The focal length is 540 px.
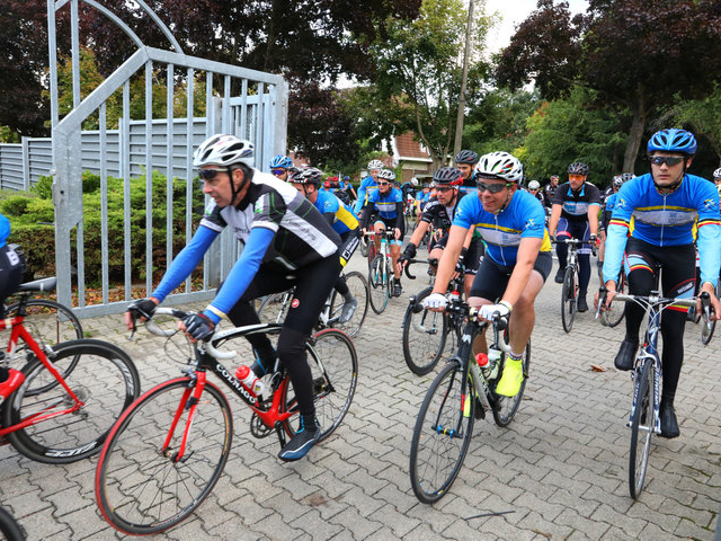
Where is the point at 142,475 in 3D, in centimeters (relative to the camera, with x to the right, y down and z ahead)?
(-118, 110, 286)

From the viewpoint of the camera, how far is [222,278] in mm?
7979

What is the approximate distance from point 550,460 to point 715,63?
16427 millimetres

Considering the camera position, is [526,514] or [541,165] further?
[541,165]

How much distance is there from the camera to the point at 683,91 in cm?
1756

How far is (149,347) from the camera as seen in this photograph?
5.74 metres

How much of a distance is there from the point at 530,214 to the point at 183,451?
272 centimetres

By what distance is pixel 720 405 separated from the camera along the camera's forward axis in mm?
5050

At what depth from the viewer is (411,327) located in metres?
5.46

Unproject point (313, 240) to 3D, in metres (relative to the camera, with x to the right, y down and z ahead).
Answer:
(-0.29, -0.18, 3.26)

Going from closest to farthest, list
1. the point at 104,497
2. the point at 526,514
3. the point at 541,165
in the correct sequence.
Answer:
the point at 104,497 < the point at 526,514 < the point at 541,165

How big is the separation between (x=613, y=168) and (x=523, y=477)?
31.7m

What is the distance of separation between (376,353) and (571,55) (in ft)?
57.9

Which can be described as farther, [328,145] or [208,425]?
[328,145]

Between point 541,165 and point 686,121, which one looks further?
point 541,165

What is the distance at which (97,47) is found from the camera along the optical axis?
45.5 feet

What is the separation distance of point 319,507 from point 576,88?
98.9 ft

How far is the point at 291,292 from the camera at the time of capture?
590 cm

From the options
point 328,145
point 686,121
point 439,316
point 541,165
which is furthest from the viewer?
point 541,165

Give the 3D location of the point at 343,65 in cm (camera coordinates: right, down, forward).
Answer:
(-49, -568, 1492)

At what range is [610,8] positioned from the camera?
18155mm

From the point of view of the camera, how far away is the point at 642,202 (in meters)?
4.02

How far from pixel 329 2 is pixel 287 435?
12.4 m
